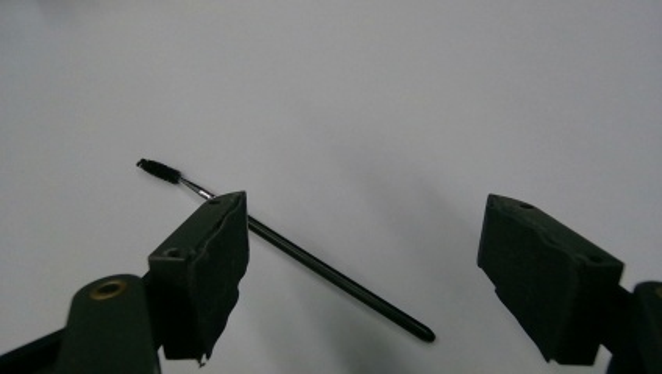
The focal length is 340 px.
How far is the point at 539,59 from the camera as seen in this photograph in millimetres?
229

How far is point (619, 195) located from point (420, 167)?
10.1cm

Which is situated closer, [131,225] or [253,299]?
[253,299]

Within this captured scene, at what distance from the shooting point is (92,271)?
157mm

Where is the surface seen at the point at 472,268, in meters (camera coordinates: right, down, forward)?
(0.064, 0.037, 0.153)

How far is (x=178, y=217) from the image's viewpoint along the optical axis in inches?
6.70

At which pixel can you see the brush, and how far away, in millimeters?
(313,261), 155 millimeters

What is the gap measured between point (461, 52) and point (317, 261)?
179mm

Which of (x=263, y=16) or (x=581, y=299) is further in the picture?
(x=263, y=16)

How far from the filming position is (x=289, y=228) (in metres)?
0.166

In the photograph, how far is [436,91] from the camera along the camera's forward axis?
21.4 centimetres

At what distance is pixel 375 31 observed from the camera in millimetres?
247

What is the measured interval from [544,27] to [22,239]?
13.82 inches

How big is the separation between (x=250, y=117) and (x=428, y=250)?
0.127 m

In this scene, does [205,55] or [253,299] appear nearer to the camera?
[253,299]

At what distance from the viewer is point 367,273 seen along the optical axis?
6.02 inches

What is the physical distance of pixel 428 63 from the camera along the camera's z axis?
0.229 meters

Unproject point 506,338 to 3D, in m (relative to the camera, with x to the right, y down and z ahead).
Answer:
(0.072, 0.062, 0.137)
